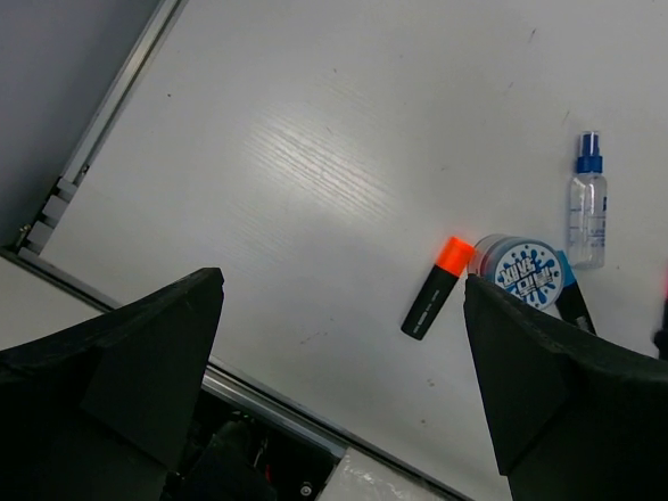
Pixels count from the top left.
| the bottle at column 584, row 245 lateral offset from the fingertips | 22.0cm to the right |
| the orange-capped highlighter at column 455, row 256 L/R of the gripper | right |
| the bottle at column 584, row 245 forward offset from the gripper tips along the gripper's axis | 18.0cm |
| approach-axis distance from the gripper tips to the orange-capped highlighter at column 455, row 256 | 17.3cm |
